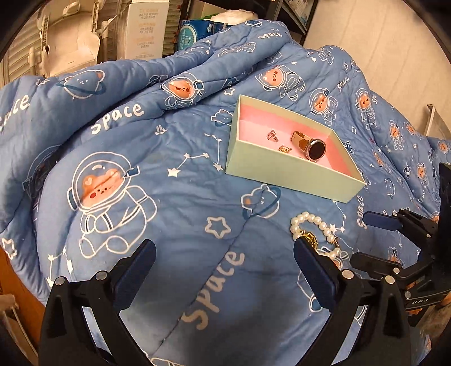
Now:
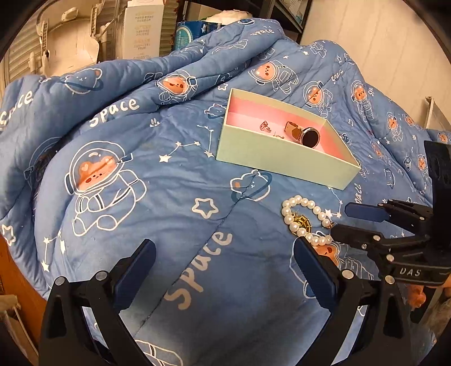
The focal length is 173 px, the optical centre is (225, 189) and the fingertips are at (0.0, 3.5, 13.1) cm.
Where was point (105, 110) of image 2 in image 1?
[108, 116]
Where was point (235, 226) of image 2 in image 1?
[247, 245]
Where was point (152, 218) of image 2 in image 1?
[164, 239]
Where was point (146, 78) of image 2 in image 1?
[150, 81]
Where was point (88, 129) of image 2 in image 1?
[90, 138]
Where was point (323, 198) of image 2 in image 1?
[328, 212]
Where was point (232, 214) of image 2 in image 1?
[243, 232]
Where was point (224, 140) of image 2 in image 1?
[235, 154]
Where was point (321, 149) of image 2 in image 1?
[327, 162]
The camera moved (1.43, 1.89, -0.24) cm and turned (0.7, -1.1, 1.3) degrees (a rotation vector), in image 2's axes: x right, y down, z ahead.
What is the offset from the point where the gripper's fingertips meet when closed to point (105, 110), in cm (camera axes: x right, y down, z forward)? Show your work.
In image 1: (108, 116)
Lens distortion: too large to triangulate
Estimated depth: about 17.0 cm
Right of the camera: about -15.7 cm
Down from the camera: about -10.4 cm
Offset = (right, down, depth) - fingertips = (-15.7, -10.4, 17.0) - (0.0, 3.5, 13.1) = (-15.7, -13.9, 3.9) cm
Between the fingers? no
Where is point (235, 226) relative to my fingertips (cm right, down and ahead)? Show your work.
In image 1: (247, 245)
Lens distortion: too large to triangulate
Estimated depth: about 14.9 cm
Right of the camera = (x - centre x) * depth / focal length = (235 - 225) * 14.9 / 173 = 0.9 cm
Down from the camera = (y - centre y) * depth / focal length = (226 - 189) * 14.9 / 173 = 3.2 cm
Offset = (right, down, depth) - fingertips = (0.9, 3.2, 14.9) - (0.0, 3.5, 13.1) = (0.9, -0.3, 1.8) cm
Between the fingers? no
